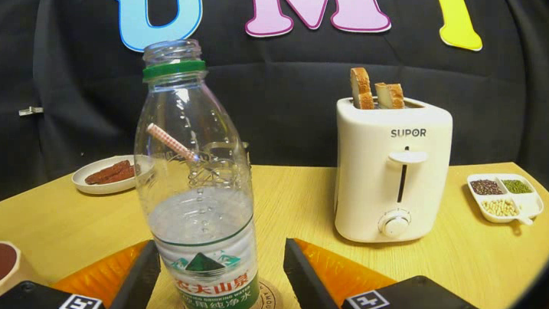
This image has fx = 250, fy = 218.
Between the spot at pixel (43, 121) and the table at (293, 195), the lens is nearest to the table at (293, 195).
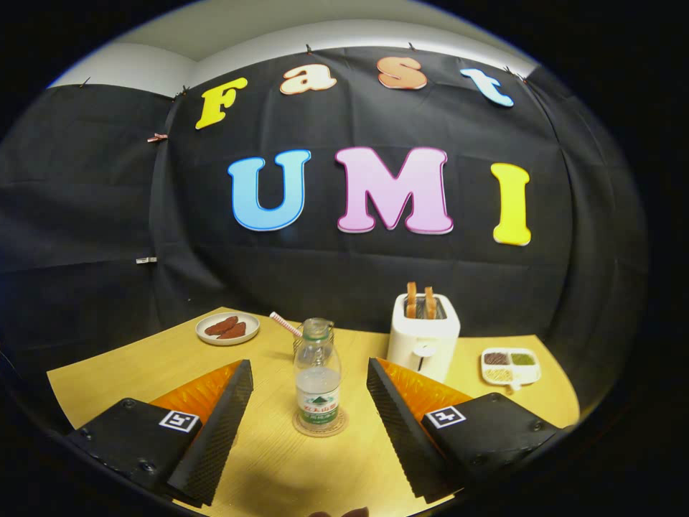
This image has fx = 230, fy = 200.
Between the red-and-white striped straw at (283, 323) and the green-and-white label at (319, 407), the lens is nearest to the green-and-white label.
